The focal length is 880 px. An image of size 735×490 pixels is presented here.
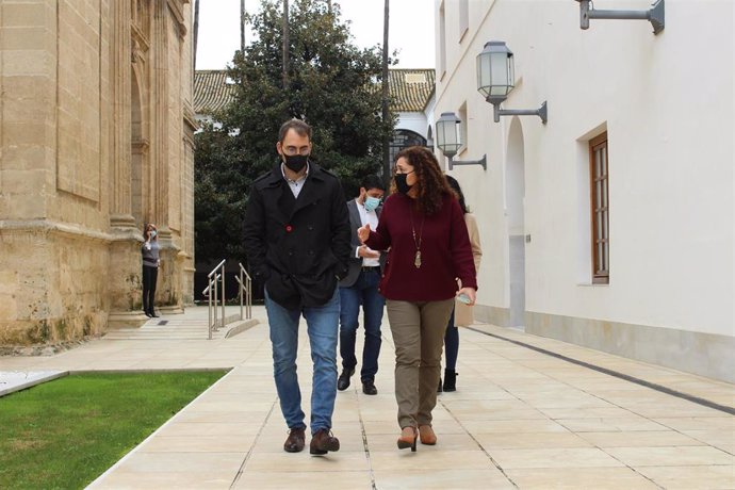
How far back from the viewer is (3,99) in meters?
11.3

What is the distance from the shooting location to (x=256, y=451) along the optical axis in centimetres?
502

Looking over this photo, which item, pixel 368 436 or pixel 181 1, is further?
pixel 181 1

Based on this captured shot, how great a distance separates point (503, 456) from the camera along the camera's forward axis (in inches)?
188

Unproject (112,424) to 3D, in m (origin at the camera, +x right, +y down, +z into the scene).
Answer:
(-1.76, 1.24, 6.08)

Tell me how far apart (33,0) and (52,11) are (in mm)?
273

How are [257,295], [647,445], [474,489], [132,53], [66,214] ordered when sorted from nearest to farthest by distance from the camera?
[474,489]
[647,445]
[66,214]
[132,53]
[257,295]

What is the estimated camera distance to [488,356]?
10695 millimetres

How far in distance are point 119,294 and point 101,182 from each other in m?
1.91

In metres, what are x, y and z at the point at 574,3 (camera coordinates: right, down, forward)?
(2.71, -3.15, 11.53)

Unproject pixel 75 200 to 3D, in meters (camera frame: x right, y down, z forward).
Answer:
(-4.16, -0.63, 12.55)

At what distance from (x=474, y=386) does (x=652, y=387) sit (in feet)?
4.94

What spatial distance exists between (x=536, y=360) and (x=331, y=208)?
557cm

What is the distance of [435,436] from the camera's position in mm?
5215

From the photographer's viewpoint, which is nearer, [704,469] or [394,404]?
[704,469]

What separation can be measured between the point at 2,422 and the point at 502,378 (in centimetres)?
442

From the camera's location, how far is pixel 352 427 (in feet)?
19.0

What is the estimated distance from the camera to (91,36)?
1348cm

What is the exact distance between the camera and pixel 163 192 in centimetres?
1955

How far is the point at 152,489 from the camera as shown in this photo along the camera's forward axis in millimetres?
4121

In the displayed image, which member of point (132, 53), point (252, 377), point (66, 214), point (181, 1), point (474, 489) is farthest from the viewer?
point (181, 1)

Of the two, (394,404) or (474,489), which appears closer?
(474,489)

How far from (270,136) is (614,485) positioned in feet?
93.0
